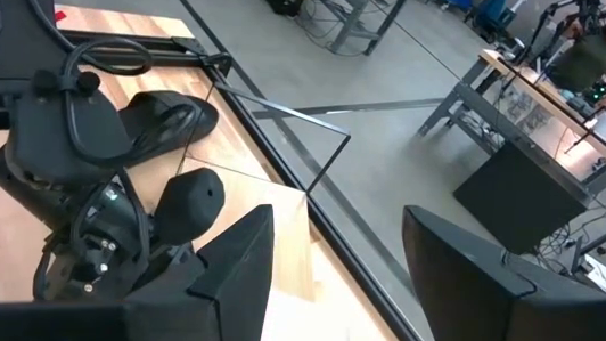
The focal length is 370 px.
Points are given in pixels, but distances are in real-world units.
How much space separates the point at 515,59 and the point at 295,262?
3.21 metres

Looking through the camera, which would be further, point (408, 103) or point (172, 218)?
point (408, 103)

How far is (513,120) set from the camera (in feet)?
9.41

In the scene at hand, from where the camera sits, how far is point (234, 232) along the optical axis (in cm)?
8.5

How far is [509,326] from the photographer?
0.202ft

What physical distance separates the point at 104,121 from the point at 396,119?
325.8cm

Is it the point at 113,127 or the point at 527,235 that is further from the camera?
the point at 527,235

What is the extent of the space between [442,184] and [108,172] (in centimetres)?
290.9

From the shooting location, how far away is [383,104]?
3415mm

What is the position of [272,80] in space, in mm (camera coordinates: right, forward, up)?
(-229, 2829, 690)

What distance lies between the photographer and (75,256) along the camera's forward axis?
256 mm

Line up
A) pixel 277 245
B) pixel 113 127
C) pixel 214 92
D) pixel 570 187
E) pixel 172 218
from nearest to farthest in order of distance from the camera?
1. pixel 113 127
2. pixel 172 218
3. pixel 277 245
4. pixel 214 92
5. pixel 570 187

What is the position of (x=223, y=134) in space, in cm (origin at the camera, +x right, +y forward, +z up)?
(-14.6, 69.0, 6.8)

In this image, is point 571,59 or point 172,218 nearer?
point 172,218

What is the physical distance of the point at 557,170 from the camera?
8.166 ft

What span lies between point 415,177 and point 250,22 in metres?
2.03

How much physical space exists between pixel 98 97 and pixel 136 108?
366mm

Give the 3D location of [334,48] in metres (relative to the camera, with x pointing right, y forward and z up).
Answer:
(0.313, 3.647, 1.213)

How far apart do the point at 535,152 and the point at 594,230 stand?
3.722ft

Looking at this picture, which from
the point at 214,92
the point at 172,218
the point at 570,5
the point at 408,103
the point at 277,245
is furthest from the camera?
the point at 408,103

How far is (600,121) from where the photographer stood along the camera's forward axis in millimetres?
2438

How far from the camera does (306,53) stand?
345.0 cm

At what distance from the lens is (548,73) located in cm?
290.2
